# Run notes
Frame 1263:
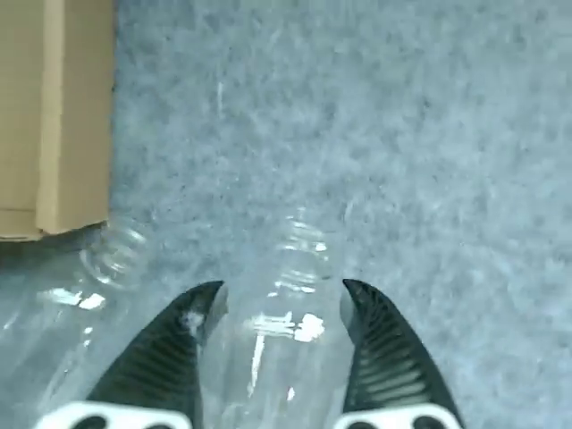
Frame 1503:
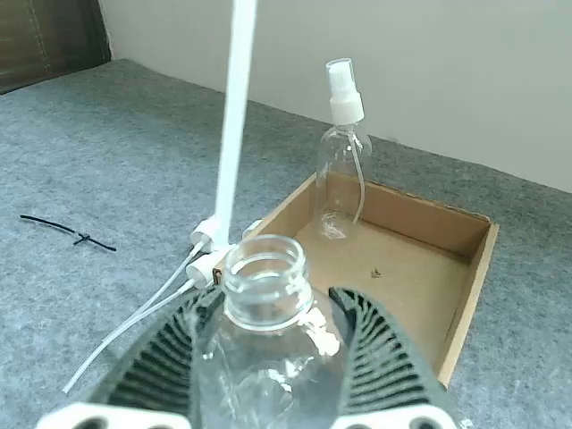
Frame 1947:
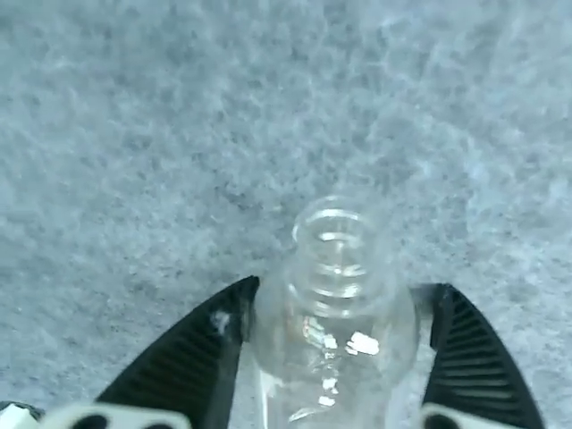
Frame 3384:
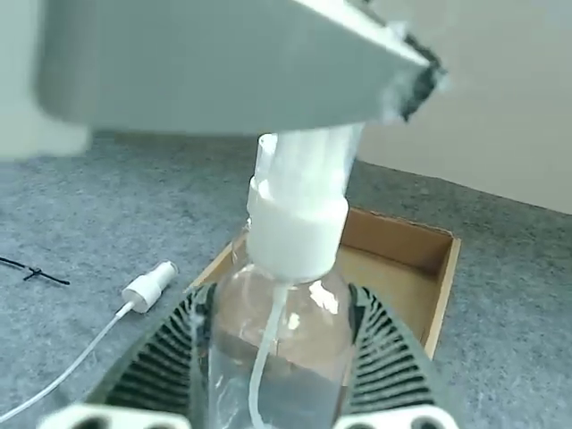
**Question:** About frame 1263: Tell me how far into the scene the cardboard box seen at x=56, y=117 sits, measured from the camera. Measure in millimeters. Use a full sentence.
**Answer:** The cardboard box seen at x=56, y=117 lies at roughly 113 millimeters from the camera.

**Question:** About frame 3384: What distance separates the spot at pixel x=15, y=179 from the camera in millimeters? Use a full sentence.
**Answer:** The camera sees the spot at pixel x=15, y=179 at a depth of 444 millimeters.

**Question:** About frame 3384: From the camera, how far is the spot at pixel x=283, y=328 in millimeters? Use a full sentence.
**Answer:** The range from the camera to the spot at pixel x=283, y=328 is 103 millimeters.

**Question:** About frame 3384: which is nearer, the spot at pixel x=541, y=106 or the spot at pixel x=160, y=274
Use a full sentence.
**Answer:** Comparing how far the spot at pixel x=541, y=106 and the spot at pixel x=160, y=274 are from the camera, the nearer is the spot at pixel x=160, y=274.

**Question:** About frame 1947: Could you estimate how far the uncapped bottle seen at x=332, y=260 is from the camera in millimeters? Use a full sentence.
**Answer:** Looking through the camera, the uncapped bottle seen at x=332, y=260 is about 108 millimeters away.

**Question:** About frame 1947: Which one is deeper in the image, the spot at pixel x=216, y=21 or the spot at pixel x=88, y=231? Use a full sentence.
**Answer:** Between the spot at pixel x=88, y=231 and the spot at pixel x=216, y=21, the more distant from the lens is the spot at pixel x=88, y=231.

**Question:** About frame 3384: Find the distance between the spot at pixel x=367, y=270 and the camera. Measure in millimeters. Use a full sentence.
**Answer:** The picture puts the spot at pixel x=367, y=270 at a depth of 337 millimeters.

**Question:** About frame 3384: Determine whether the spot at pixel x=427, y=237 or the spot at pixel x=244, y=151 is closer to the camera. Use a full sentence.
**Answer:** Of the spot at pixel x=427, y=237 and the spot at pixel x=244, y=151, nearest the camera position is the spot at pixel x=427, y=237.

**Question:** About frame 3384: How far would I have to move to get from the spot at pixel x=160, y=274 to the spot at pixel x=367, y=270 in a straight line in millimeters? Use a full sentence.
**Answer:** As the crow flies, the spot at pixel x=160, y=274 to the spot at pixel x=367, y=270 is 166 millimeters.

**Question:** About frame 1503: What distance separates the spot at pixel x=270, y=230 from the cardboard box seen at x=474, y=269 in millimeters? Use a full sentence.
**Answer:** In the real scene, the spot at pixel x=270, y=230 and the cardboard box seen at x=474, y=269 are separated by 149 millimeters, point to point.

